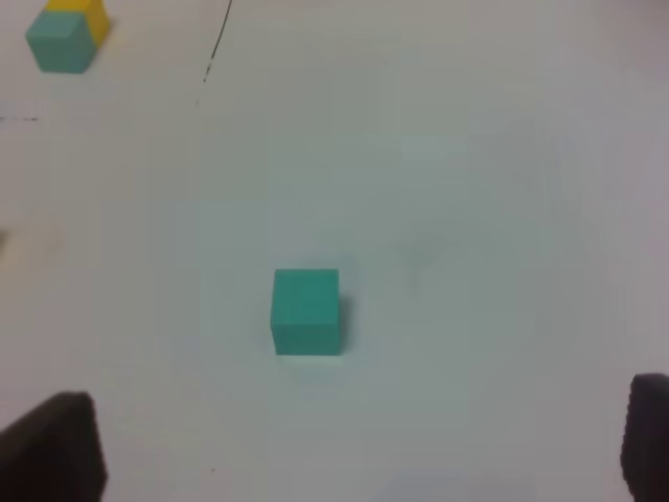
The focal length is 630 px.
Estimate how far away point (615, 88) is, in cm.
56.7
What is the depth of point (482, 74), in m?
0.578
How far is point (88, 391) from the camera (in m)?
0.379
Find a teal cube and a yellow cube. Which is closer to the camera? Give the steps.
Teal cube: at (305, 298), depth ≈ 38.3 cm
Yellow cube: at (98, 16), depth ≈ 58.4 cm
Compare the depths: 38.3 < 58.4
Closer: teal cube
